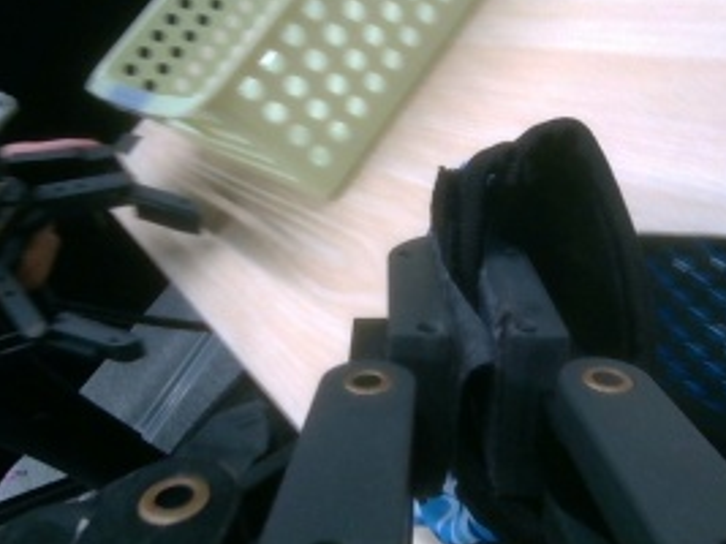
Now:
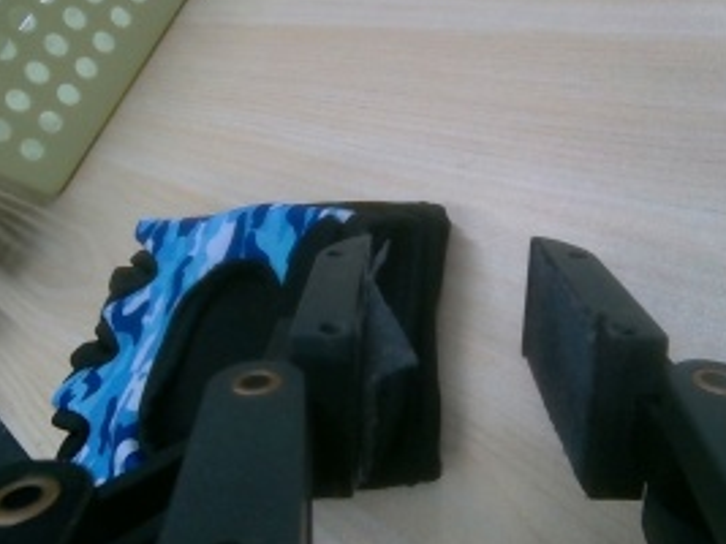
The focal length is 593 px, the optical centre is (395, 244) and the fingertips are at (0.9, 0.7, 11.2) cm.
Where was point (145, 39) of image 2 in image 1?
[423, 57]
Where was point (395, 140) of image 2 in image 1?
out of view
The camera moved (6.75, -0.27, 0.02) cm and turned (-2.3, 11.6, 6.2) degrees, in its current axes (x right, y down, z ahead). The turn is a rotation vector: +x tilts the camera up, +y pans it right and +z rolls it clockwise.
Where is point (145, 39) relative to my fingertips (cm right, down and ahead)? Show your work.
Match in image 1: (423, 57)
Lens distortion: small
Corrected for the turn = (423, 57) rotated by (2.3, -11.6, -6.2) degrees = (280, 32)
Parallax in x = 280 - 145 = 135 px
Pixels from centre = 280 - 395 = -115 px
Depth = (focal length * move right - pixels from centre * move ahead) / parallax = (593 * 6.75 - (-115) * 0.02) / 135 = (4002.75 - (-2.3)) / 135 = 4005.05 / 135 = 29.7 cm
Right of the camera = (x - centre x) * depth / focal length = (145 - 395) * 29.7 / 593 = -12.5 cm
Down from the camera = (y - centre y) * depth / focal length = (39 - 244) * 29.7 / 593 = -10.3 cm
Offset = (right, down, depth) - fingertips = (-12.5, -10.3, 29.7) - (0.9, 0.7, 11.2) = (-13.4, -11.0, 18.5) cm
Between the fingers? no
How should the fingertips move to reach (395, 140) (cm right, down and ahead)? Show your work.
Match in image 1: out of view, so can't triangulate
Depth by eye ≈ 18.7 cm
Right of the camera = (x - centre x) * depth / focal length = (395 - 395) * 18.7 / 593 = 0.0 cm
Down from the camera = (y - centre y) * depth / focal length = (140 - 244) * 18.7 / 593 = -3.3 cm
Offset = (right, down, depth) - fingertips = (0.0, -3.3, 18.7) - (0.9, 0.7, 11.2) = (-0.9, -4.0, 7.5) cm
Between the fingers? no
